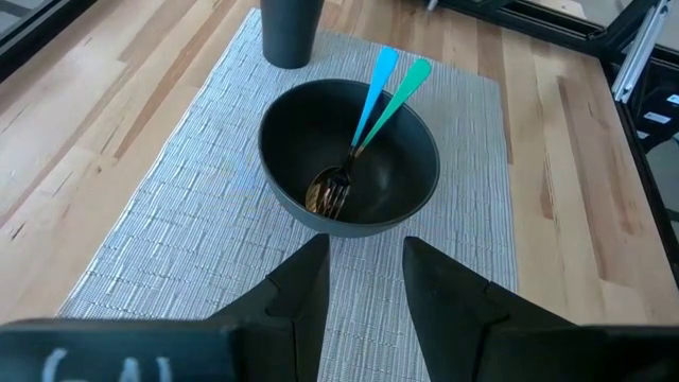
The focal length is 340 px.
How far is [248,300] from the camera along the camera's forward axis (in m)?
0.064

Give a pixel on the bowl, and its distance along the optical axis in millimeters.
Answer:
[299, 138], 333 millimeters

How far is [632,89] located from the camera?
1.820ft

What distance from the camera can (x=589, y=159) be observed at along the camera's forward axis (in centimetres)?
45.8

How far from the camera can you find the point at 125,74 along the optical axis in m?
0.372

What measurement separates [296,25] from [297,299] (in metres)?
0.373

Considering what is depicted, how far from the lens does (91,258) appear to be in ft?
0.897

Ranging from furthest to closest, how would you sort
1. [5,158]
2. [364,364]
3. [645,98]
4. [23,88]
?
[645,98], [23,88], [5,158], [364,364]

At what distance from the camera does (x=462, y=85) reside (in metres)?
0.484

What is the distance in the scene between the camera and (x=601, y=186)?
0.435 m

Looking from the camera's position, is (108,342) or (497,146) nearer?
(108,342)

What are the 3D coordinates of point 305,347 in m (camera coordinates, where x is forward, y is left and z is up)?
(0.067, 0.007, -0.030)

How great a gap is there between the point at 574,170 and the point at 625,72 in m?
0.255

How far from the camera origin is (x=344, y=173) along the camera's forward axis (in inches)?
13.02

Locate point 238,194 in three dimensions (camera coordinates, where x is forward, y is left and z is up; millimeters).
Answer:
(327, 99, 0)

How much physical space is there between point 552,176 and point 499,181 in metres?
0.081

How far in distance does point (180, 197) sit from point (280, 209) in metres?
0.091

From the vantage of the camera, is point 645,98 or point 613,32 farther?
point 645,98
